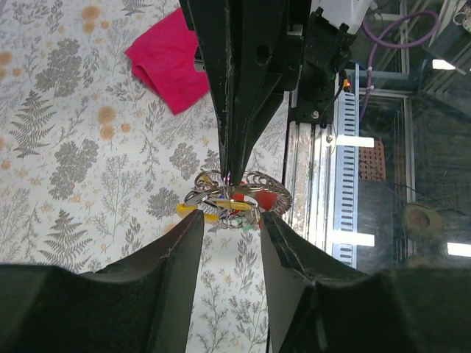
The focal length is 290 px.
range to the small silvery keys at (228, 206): 20.3 cm
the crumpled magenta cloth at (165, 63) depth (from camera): 57.0 cm
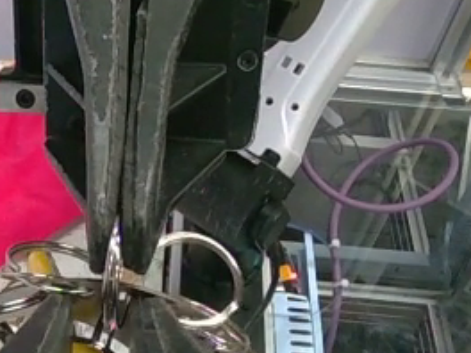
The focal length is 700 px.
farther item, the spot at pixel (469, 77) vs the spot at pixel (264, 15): the spot at pixel (469, 77)
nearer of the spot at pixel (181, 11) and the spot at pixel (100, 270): the spot at pixel (100, 270)
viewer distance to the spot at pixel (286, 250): 65.0 cm
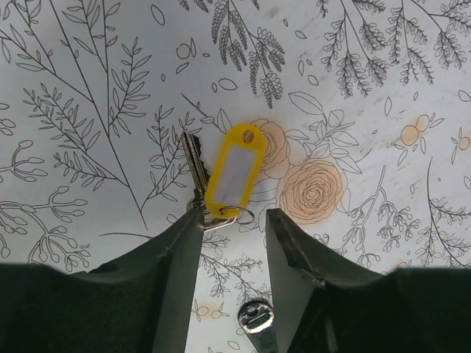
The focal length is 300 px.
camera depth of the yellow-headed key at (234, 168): 14.9 cm
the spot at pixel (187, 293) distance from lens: 10.9 cm
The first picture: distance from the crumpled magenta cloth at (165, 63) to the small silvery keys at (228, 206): 46.7 cm
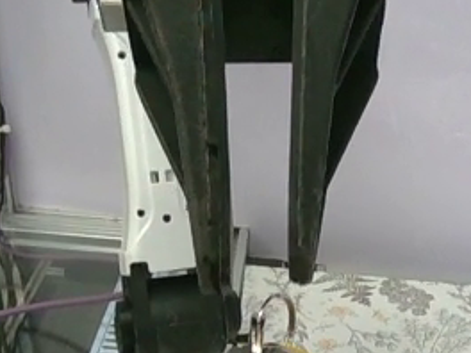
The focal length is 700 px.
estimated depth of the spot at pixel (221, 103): 14.9 cm
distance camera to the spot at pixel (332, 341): 66.6 cm
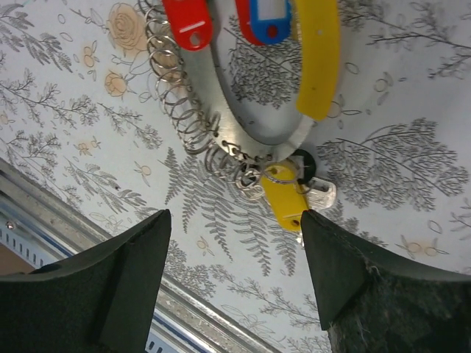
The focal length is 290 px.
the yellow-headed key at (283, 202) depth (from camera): 18.0 cm
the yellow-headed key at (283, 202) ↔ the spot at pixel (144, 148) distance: 11.2 cm
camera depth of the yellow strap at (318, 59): 13.4 cm
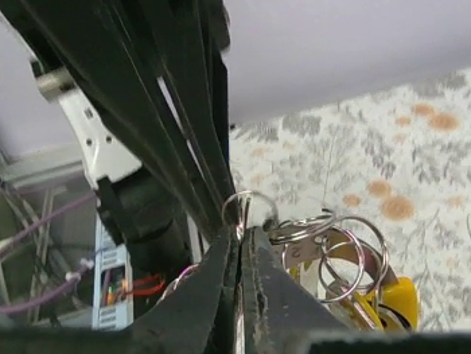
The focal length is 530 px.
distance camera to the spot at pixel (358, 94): 86.4 cm
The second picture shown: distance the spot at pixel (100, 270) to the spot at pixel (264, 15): 9.6 cm
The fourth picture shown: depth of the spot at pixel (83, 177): 83.2 cm
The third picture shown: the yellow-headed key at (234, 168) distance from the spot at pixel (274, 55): 5.5 cm
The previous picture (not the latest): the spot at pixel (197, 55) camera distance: 17.2 cm
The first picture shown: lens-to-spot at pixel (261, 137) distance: 54.6 cm
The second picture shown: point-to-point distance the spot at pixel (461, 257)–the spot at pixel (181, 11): 57.5 cm
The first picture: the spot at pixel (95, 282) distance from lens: 4.2 cm
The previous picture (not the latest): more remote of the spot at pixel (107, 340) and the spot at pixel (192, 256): the spot at pixel (192, 256)
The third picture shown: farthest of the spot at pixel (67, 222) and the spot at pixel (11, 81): the spot at pixel (67, 222)
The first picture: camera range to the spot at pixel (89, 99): 59.5 cm
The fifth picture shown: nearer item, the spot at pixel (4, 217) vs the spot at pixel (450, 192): the spot at pixel (450, 192)
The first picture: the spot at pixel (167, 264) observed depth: 7.9 cm
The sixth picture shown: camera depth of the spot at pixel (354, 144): 71.9 cm
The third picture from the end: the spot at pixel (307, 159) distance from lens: 14.6 cm
